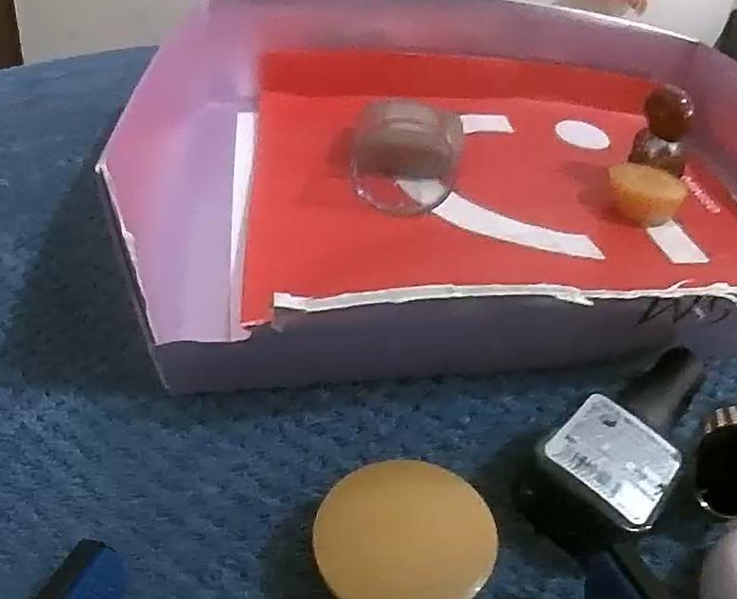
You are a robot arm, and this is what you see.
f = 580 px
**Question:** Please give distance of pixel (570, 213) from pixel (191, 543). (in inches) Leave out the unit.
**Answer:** 8.0

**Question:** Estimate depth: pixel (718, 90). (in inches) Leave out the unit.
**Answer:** 12.2

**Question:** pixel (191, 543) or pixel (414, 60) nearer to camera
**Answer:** pixel (191, 543)

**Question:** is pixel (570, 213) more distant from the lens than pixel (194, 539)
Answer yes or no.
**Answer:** Yes.

